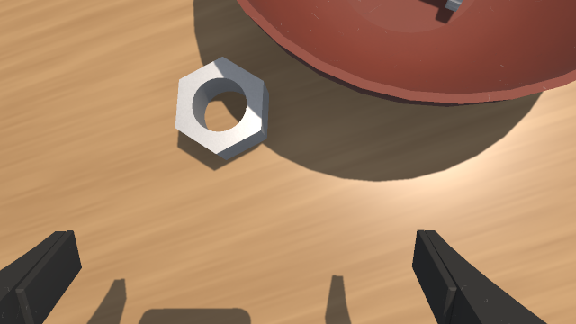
The actual distance between the point at (537, 17) and the nut @ (210, 87) is close to 147 mm.
The estimated depth of the point at (537, 17) from the camera is 183 mm.
Between the nut @ (210, 87) and the point at (496, 308), the one that lies farther from the camera is the nut @ (210, 87).
The depth of the point at (184, 13) is 218 mm.
The distance of the point at (184, 13) from the point at (406, 197) is about 144 mm.
The camera is separated from the point at (310, 157) by 203 mm.
The distance from the point at (526, 269) to the point at (496, 308) is 122 mm.
The range from the camera to the point at (406, 197) is 197 mm.
